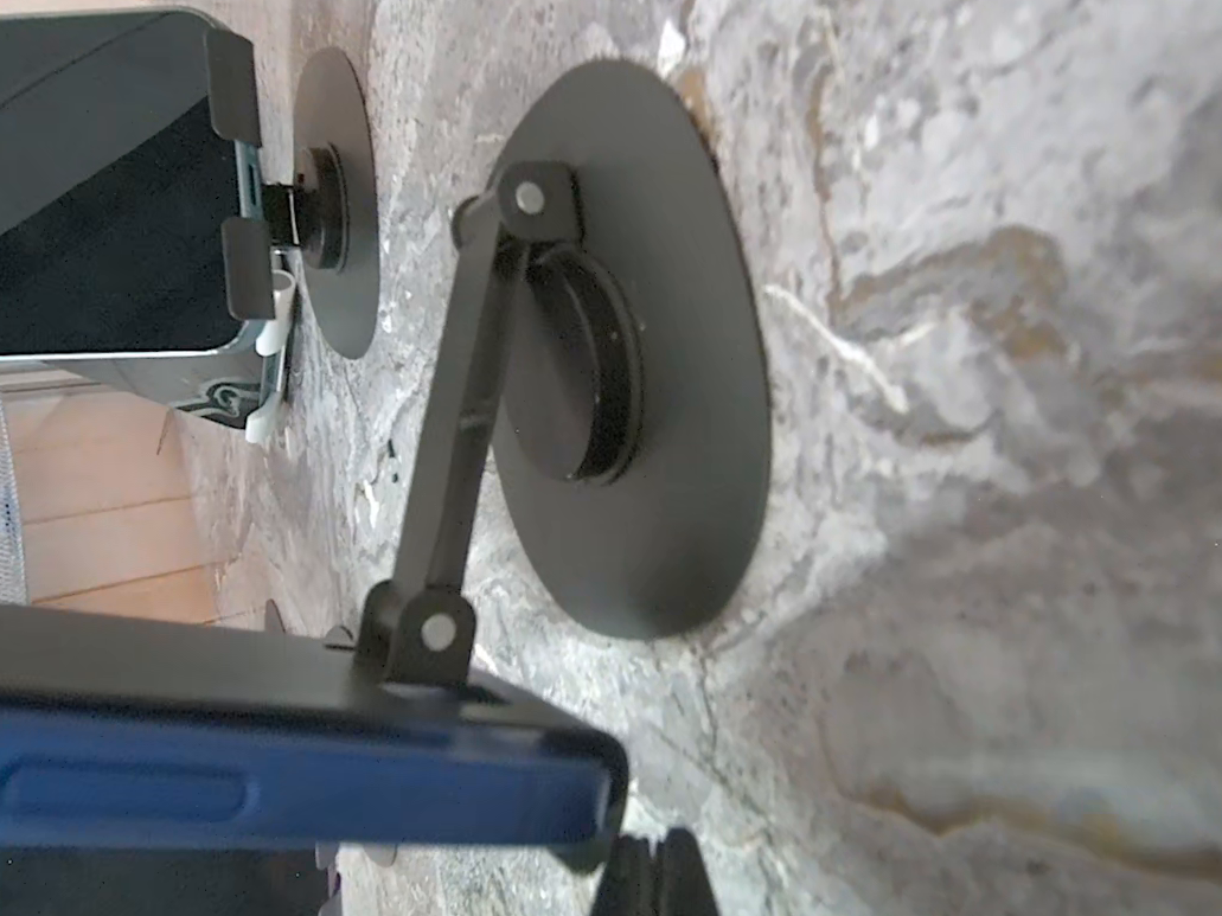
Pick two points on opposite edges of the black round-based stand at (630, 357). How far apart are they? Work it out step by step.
Physical span ≈ 8.1 cm
Edge pixels: (630, 636), (632, 65)
Span in the image = sqrt((632 - 630)^2 + (636 - 65)^2) = 571 px
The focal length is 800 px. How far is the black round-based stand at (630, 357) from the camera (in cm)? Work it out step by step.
Distance from the camera = focal length * physical span / span in the image = 800 * 8.1 / 571 = 11.3 cm
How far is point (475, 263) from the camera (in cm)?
11.9
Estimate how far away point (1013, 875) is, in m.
0.077
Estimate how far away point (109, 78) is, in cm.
17.7
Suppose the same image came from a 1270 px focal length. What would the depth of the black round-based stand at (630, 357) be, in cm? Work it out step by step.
Distance from the camera = focal length * physical span / span in the image = 1270 * 8.1 / 571 = 18.0 cm
